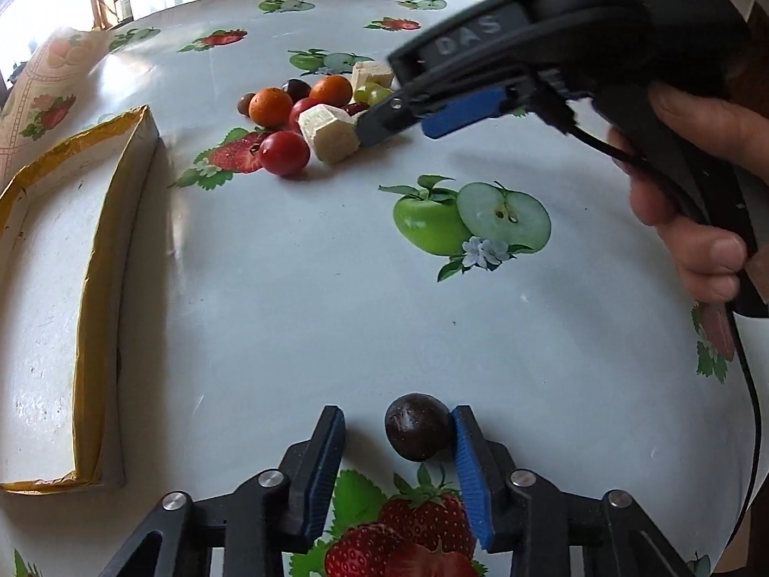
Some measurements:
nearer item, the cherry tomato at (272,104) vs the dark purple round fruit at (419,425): The dark purple round fruit
